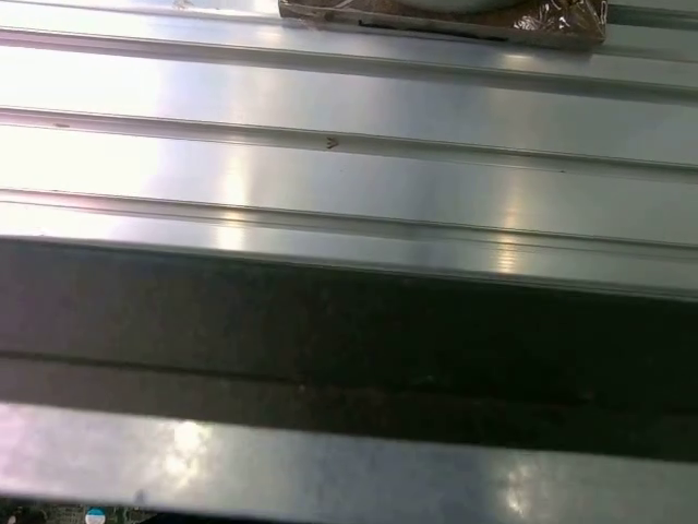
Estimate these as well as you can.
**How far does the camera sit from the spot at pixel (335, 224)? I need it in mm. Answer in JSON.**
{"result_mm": 207}

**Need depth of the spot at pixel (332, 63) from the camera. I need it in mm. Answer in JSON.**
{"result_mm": 214}

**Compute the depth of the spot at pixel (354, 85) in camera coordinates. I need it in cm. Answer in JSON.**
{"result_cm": 21.3}

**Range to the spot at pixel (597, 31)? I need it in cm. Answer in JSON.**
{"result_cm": 20.3}

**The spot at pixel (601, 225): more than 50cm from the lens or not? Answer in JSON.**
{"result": false}

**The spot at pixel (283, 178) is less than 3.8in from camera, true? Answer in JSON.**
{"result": false}

